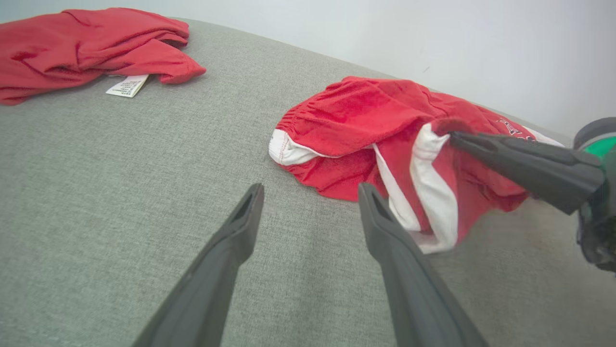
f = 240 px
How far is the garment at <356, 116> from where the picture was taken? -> approximately 18 centimeters
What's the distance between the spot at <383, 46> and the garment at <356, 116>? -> approximately 49 centimeters
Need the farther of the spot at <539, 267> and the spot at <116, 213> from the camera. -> the spot at <539, 267>
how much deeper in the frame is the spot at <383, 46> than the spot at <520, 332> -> approximately 40 centimeters
